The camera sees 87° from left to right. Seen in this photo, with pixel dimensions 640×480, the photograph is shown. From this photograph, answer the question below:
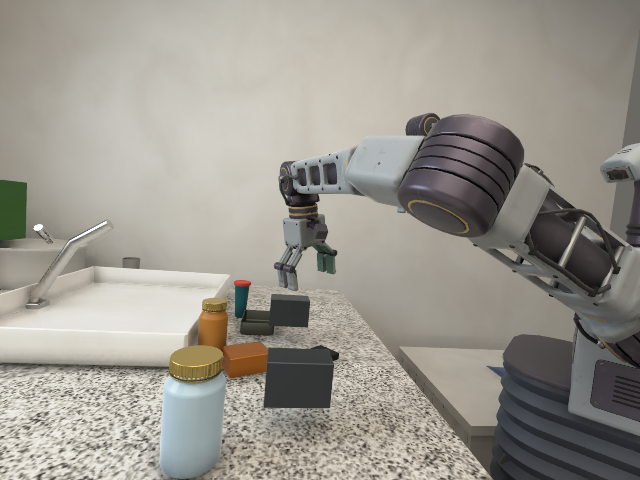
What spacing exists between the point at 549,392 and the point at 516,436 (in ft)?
0.386

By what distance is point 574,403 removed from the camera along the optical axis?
0.575 metres

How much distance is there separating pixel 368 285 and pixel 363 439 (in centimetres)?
115.8

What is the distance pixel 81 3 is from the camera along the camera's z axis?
1.395 m

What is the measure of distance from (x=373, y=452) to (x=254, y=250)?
117.8 cm

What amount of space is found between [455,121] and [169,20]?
158.4 centimetres

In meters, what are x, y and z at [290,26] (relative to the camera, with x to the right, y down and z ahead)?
(-0.132, -0.958, 1.508)

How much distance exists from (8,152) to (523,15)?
7.951ft

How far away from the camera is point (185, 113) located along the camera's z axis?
1482 millimetres

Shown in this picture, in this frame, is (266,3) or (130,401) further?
(266,3)

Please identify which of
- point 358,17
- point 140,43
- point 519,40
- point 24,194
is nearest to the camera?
point 24,194

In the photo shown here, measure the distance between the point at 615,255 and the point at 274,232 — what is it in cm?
131.2

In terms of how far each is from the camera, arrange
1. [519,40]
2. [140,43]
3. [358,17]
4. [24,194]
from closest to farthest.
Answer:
1. [24,194]
2. [140,43]
3. [358,17]
4. [519,40]

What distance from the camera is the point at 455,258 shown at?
1.703 metres

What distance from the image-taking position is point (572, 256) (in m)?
0.373

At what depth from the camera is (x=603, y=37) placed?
1.707 metres

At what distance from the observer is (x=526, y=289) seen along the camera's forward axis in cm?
176.9

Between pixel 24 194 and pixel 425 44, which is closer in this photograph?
pixel 24 194

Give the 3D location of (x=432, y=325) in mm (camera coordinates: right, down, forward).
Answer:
(575, 437, 1717)

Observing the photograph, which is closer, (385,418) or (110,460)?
(110,460)

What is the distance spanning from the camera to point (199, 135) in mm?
1497

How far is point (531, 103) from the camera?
5.532 ft

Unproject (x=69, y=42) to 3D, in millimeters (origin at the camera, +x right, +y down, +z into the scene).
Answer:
(-1044, -823, 1401)
